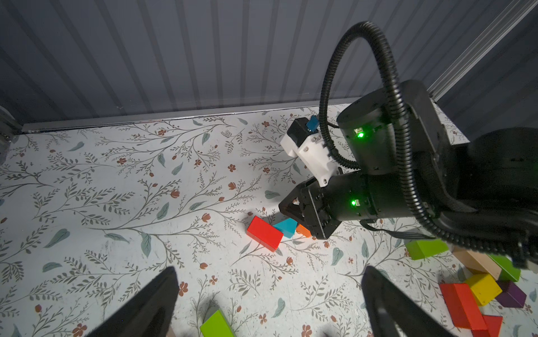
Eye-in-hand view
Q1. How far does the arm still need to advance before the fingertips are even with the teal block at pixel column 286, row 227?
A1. The teal block at pixel column 286, row 227 is 18.7 cm ahead.

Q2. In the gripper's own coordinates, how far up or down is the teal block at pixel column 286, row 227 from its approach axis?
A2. It's 14.6 cm down.

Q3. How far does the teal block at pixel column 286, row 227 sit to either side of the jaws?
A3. I'd say 3.1 cm to the right.

